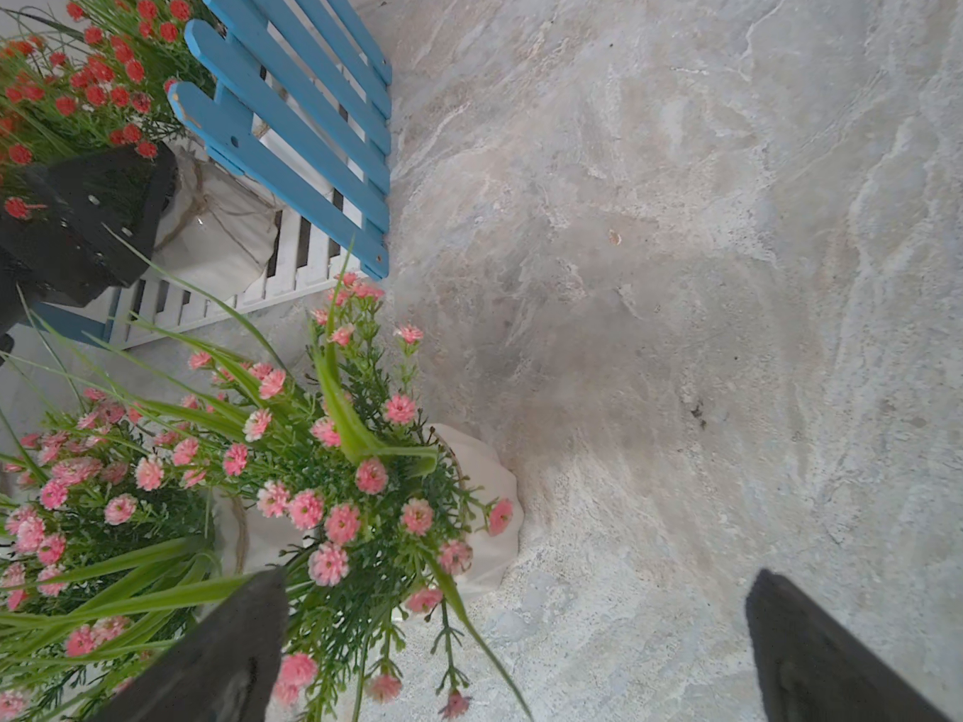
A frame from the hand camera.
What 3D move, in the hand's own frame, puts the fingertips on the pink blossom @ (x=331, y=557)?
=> Left 55 mm, down 34 mm, forward 34 mm.
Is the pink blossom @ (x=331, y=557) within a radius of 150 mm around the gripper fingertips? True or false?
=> True.
